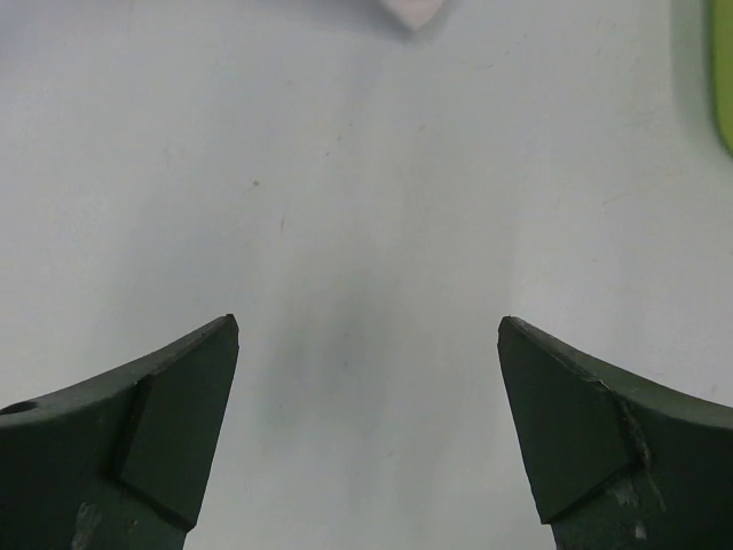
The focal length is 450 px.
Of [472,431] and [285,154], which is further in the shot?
[285,154]

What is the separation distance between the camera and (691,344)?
1.069ft

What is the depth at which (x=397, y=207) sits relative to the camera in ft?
1.085

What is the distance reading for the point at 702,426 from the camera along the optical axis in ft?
0.204

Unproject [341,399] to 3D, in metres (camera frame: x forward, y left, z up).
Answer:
(0.296, 0.020, -0.080)

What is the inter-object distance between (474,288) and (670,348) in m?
0.151

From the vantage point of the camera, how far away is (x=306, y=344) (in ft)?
0.993

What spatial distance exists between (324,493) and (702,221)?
350 mm

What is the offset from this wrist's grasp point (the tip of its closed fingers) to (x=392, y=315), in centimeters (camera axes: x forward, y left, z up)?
(16.3, -1.5, -0.9)

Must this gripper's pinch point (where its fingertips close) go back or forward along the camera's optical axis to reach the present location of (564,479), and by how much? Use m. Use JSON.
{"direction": "back", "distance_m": 0.049}

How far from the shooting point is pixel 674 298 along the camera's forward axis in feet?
1.092

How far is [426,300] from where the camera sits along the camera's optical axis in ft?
1.039

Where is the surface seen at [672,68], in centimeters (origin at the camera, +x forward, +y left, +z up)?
(38.4, -26.1, 18.2)

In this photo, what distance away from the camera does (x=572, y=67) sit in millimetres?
374

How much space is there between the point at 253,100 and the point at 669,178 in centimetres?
33.5

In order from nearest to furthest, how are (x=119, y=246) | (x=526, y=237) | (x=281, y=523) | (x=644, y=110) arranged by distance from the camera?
(x=281, y=523)
(x=119, y=246)
(x=526, y=237)
(x=644, y=110)

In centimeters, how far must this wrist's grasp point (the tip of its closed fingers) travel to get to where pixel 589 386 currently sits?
7.6

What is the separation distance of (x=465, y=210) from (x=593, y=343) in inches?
5.24

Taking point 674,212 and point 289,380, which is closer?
point 289,380

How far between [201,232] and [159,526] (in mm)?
246

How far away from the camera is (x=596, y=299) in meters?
0.328

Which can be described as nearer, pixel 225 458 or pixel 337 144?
pixel 225 458

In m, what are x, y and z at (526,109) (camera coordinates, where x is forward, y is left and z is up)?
(0.360, -0.125, 0.136)

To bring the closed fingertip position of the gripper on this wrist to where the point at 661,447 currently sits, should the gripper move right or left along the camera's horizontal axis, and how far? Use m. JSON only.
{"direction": "right", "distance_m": 0.045}

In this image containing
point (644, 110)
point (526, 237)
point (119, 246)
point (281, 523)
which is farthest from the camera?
point (644, 110)

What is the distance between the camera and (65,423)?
68 mm

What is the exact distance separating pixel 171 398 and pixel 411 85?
1.059 ft
